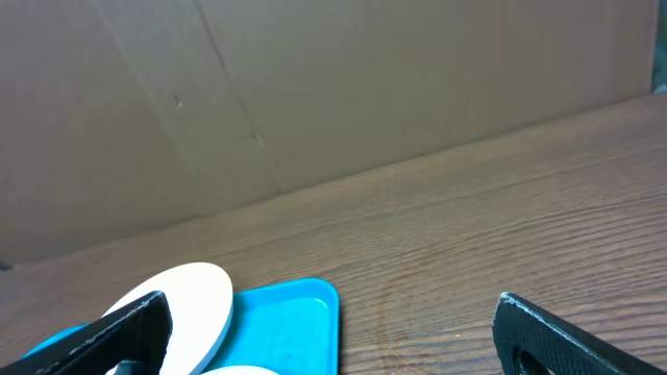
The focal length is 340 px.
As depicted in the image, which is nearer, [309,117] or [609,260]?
[609,260]

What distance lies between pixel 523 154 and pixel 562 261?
23.0cm

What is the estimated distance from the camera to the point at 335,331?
30.6cm

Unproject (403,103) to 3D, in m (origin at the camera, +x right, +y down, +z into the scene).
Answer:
(0.118, -0.133, 0.543)

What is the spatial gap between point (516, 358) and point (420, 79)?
0.494 metres

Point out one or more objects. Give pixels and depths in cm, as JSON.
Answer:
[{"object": "cardboard wall", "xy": [314, 95], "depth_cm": 54.6}]

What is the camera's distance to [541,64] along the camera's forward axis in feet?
1.636

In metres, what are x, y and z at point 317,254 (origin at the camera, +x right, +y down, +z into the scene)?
(-0.017, 0.090, 0.443)

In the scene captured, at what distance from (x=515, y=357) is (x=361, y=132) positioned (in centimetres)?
50.6

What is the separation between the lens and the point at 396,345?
0.944ft

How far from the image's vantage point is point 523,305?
0.082m

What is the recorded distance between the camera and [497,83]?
51.7cm

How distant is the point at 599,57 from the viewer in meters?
0.488

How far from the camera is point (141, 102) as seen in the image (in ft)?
1.875

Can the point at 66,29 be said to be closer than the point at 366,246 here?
No

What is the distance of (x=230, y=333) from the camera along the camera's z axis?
364mm

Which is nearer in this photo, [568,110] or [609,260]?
[609,260]

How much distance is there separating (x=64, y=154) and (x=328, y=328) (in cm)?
62.1
